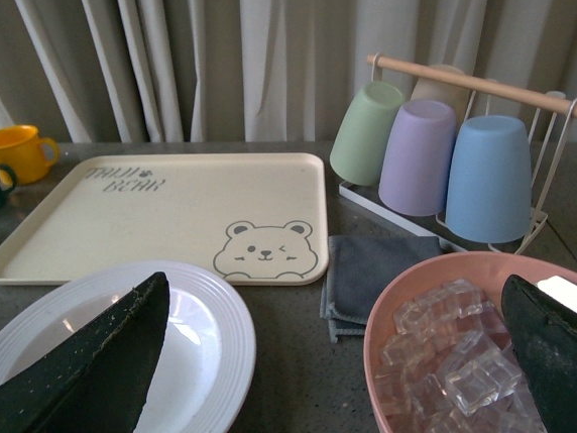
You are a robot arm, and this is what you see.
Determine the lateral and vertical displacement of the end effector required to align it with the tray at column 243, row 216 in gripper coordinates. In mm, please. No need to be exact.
Go 85 mm to the left and 212 mm down.
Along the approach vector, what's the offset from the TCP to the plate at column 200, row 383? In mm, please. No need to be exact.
That'd be 125 mm.
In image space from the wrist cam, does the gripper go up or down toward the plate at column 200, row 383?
Camera frame says down.
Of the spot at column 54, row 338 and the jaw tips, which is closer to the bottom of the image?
The spot at column 54, row 338 is closer to the bottom edge than the jaw tips.
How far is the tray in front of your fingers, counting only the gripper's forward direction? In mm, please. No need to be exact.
About 358 mm.
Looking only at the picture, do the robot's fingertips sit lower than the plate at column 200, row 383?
No.
